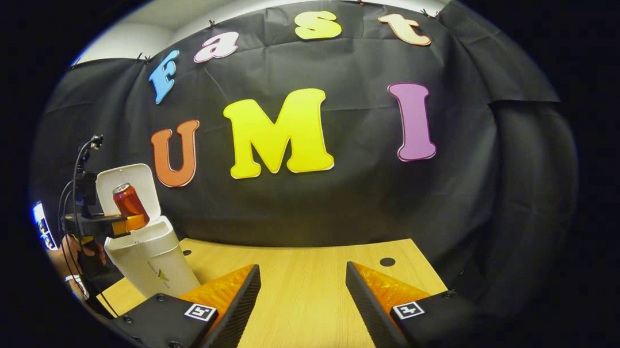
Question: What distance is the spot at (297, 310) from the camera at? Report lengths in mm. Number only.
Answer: 355

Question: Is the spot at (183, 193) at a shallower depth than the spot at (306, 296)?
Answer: No

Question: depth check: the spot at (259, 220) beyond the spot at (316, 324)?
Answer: Yes

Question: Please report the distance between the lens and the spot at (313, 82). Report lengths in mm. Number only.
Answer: 549

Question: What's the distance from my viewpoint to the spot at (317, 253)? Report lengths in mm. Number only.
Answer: 639

